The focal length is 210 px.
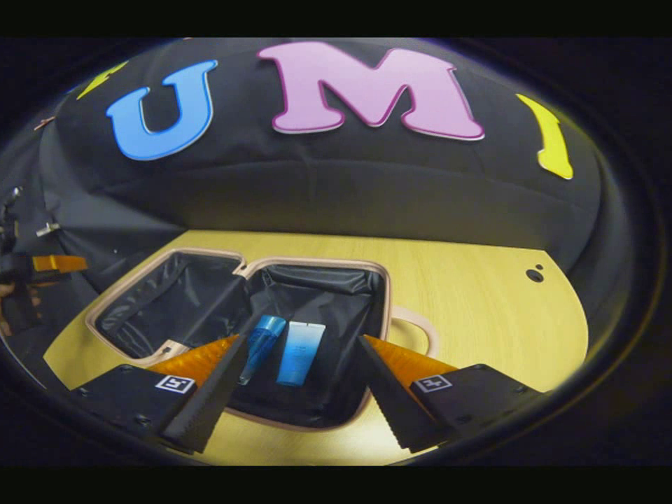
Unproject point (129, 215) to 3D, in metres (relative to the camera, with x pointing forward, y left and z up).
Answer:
(0.428, 0.675, 0.170)

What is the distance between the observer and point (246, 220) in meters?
0.52

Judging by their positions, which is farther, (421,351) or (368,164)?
(368,164)

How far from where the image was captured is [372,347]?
122 millimetres

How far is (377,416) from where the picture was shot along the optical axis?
6.67 inches

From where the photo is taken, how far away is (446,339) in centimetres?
26.1

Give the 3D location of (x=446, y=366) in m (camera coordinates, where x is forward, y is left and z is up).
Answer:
(0.084, -0.066, -0.066)

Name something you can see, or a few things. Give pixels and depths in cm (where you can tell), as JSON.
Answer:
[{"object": "pale-topped tube", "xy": [300, 353], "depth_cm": 24.4}, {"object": "suitcase handle", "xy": [425, 326], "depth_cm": 24.2}, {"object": "open suitcase", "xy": [239, 269], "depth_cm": 32.2}, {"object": "yellow wooden desk", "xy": [477, 294]}, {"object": "bottle", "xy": [261, 346], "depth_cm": 24.9}]

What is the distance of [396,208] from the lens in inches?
16.80

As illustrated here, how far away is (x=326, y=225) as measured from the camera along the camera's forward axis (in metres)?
0.50

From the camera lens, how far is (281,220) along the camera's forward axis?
508 millimetres

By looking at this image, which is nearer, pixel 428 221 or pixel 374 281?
pixel 374 281

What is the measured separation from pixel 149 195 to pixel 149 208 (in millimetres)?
74

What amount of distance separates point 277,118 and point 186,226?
509 millimetres

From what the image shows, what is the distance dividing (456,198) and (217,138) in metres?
0.51

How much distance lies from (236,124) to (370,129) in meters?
0.24

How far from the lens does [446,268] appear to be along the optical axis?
1.334 feet

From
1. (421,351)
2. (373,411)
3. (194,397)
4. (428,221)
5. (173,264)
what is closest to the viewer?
(194,397)
